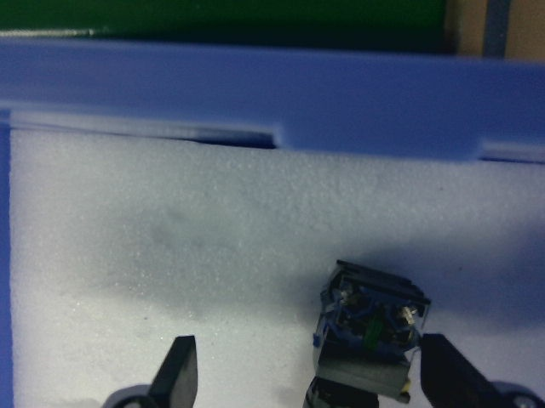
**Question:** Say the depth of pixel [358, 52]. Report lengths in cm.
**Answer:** I'd estimate 12.5 cm.

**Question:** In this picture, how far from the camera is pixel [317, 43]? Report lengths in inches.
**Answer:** I'd estimate 4.9 in.

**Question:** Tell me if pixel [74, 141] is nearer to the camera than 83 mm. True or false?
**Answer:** false

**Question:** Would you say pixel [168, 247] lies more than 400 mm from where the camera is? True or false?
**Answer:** false

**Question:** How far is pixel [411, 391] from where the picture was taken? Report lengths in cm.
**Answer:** 17.4 cm from the camera.

